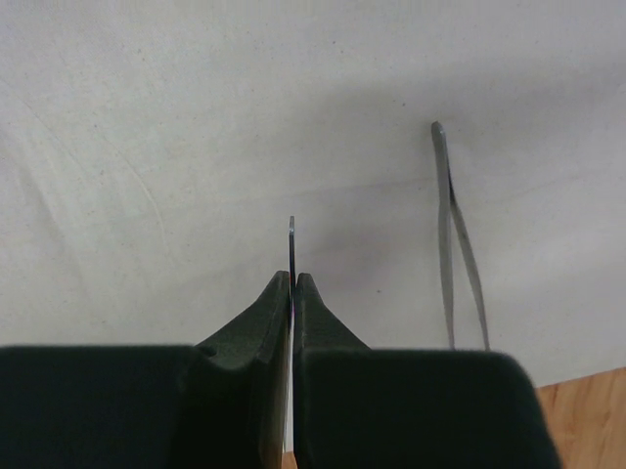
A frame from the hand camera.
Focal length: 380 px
Input: Estimate the distance between the camera and the spot at pixel [80, 105].
Output: 13.1 cm.
Input: Distance from the spot at pixel [164, 132] to the spot at pixel [411, 87]?
Output: 9.4 cm.
Input: Give me the difference in range between the spot at pixel [419, 209] and the spot at pixel [411, 87], the first being farther.
Output: 2.3 cm.
Input: Hey, which is nearer the camera, the spot at pixel [164, 132] or the spot at pixel [307, 328]?
Output: The spot at pixel [307, 328].
Input: How far does the spot at pixel [273, 209] lie from the point of view of this shot?
Output: 15.8 cm.
